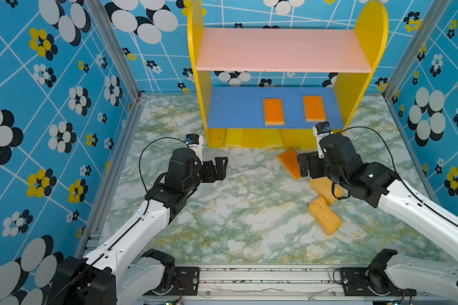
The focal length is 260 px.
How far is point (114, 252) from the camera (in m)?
0.455
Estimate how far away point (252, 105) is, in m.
0.990
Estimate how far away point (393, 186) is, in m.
0.519
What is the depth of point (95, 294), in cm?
39.8
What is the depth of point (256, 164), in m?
0.998
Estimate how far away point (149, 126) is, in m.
1.120
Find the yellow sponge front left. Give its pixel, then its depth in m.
(234, 137), 1.054 m
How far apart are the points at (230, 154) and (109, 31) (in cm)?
65.6
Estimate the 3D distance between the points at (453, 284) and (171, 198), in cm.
57.6
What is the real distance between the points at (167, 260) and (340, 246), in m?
0.515
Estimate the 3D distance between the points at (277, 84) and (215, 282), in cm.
83.7
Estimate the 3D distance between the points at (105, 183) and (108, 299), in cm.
67.9
